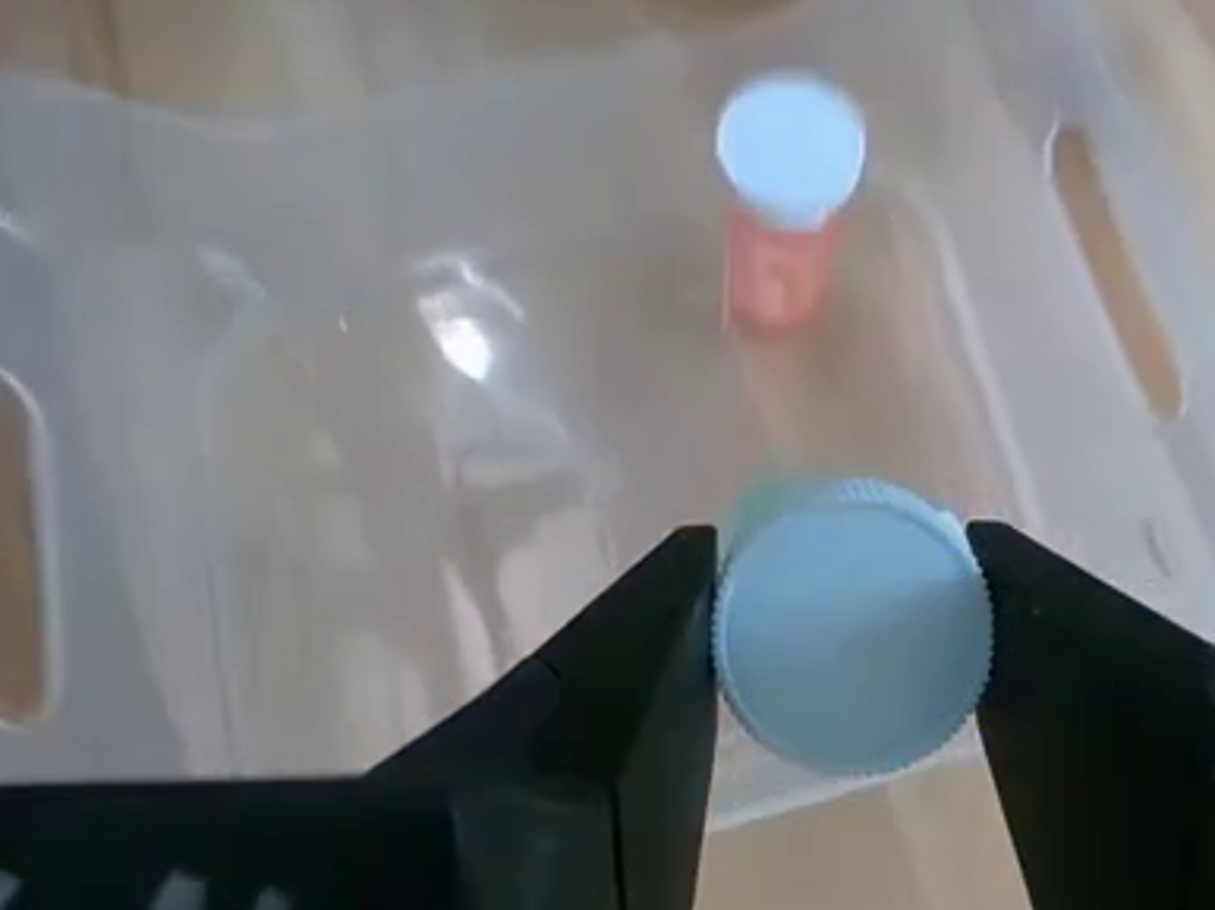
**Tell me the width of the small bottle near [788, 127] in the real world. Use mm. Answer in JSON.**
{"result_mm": 19}

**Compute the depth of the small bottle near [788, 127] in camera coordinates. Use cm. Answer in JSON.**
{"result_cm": 16.5}

